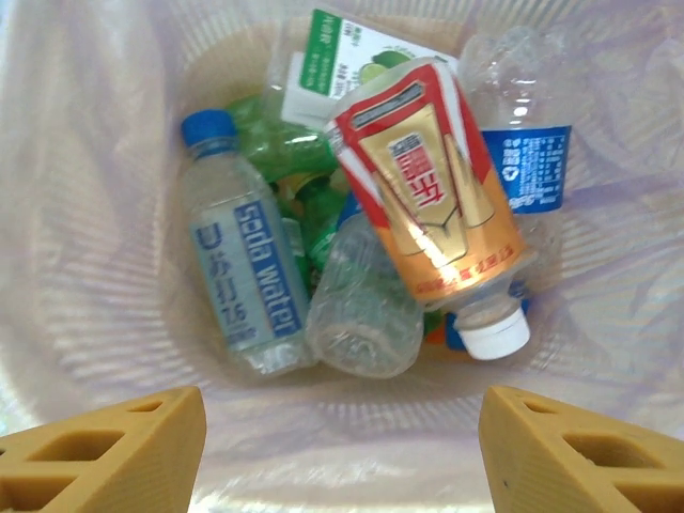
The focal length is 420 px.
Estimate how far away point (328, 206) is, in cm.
32.2
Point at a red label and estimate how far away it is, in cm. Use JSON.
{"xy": [433, 214], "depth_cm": 17.1}
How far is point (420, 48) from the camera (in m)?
0.25
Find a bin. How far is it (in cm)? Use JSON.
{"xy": [96, 214], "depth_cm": 17.8}
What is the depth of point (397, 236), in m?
0.18
